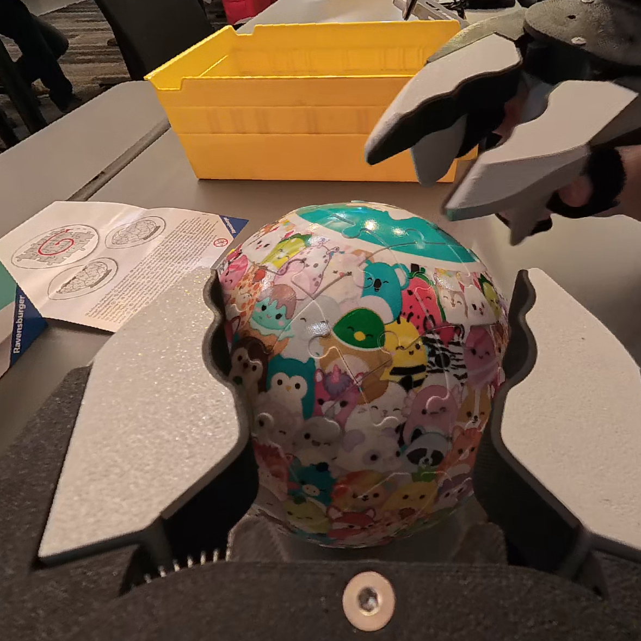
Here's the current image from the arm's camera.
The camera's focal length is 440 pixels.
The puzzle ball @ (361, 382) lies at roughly 4.6 in from the camera.
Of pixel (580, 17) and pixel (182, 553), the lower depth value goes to pixel (182, 553).
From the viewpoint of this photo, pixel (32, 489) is 2.8 in away.
